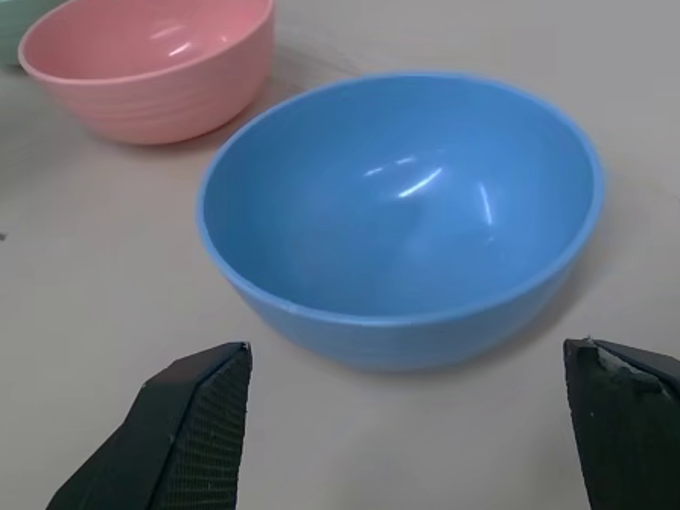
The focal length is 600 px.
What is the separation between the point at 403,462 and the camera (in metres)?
0.190

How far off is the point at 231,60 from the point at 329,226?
102mm

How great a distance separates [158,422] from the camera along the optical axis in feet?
0.229

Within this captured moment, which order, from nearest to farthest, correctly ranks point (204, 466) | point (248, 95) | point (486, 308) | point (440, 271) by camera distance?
point (204, 466), point (486, 308), point (440, 271), point (248, 95)

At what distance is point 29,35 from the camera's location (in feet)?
1.084

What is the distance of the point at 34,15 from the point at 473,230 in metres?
0.295

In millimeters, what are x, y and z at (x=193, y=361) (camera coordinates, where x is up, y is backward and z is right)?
(-16, -89, -22)

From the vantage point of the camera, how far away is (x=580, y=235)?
0.598 ft

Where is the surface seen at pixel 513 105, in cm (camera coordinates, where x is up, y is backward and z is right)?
(5.9, -24.1, 6.9)

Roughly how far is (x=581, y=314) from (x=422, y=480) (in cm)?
9.5

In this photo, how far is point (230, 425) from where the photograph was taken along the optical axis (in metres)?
0.089

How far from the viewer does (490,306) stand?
0.533 ft

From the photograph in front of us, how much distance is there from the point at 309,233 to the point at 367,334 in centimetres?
10.0

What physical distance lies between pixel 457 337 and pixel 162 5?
1.022 ft

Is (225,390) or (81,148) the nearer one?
(225,390)

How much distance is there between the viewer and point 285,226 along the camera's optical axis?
0.253m

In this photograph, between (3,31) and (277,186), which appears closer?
(277,186)

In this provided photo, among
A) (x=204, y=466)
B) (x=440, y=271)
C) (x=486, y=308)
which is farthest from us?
(x=440, y=271)

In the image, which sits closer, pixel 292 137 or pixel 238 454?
pixel 238 454

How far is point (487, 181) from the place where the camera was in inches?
10.03

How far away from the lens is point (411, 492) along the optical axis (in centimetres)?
18.2

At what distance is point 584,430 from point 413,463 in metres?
0.107

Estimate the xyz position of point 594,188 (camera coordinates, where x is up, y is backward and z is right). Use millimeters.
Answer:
(22, -201, 85)
